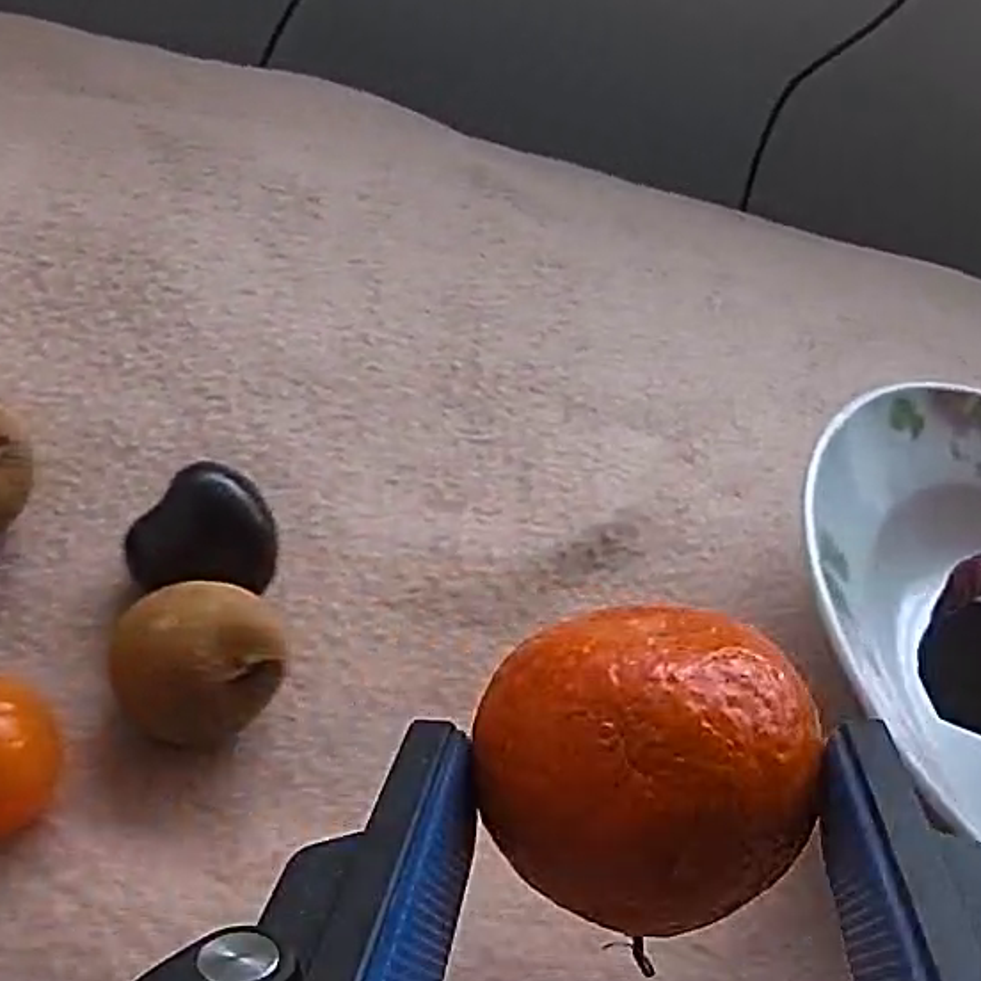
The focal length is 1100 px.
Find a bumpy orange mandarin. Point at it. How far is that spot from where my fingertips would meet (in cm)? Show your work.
Where the fingertips would meet: at (646, 754), depth ≈ 13.1 cm
Bumpy orange mandarin: at (649, 791), depth ≈ 10.5 cm
Ahead = object depth - fingertip depth = 10.5 - 13.1 = -2.6 cm
Right of the fingertips ≈ 0.0 cm
Down from the fingertips ≈ -0.3 cm
Total distance = √(ahead² + right² + down²) = √((-2.6)² + 0.0² + (-0.3)²) = 2.6 cm
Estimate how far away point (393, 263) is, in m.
0.28
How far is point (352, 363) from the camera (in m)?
0.24
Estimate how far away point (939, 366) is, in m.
0.37
